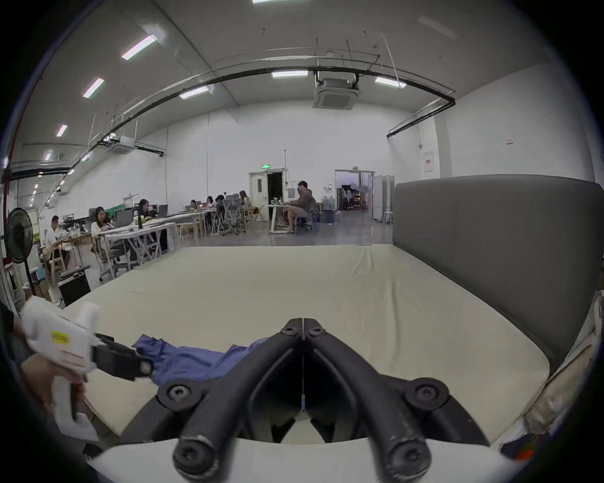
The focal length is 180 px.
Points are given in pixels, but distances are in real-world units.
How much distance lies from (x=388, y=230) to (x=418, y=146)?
203.68 inches

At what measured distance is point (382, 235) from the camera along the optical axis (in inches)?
171.02

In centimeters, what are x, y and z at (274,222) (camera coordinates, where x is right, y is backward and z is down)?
(-71.3, -457.7, -50.6)

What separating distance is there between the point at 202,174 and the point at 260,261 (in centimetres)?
753.2

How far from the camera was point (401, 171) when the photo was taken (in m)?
6.76

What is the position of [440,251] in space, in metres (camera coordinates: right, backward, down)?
(0.737, -0.762, 0.052)

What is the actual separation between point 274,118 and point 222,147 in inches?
99.18

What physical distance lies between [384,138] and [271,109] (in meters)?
5.00

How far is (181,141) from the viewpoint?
6.20 metres

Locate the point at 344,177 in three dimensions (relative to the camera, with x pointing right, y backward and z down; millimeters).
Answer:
(1895, -7470, -2866)

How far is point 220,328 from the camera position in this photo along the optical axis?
1.575ft

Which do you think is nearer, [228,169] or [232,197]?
[232,197]

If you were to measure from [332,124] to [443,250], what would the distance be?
7450 mm

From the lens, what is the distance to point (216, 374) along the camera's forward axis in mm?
307

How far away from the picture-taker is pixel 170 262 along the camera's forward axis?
3.536 feet

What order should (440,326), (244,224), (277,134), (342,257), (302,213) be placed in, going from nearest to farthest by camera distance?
(440,326)
(342,257)
(302,213)
(244,224)
(277,134)

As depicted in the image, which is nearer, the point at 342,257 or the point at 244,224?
the point at 342,257

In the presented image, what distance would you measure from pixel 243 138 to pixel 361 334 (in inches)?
311.81

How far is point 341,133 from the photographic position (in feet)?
21.05

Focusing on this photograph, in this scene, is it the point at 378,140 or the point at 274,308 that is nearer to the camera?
the point at 274,308

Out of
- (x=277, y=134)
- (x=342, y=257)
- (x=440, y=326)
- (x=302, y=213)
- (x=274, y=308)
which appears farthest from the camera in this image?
(x=277, y=134)

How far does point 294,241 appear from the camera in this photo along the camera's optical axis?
12.807ft

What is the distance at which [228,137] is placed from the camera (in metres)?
6.33
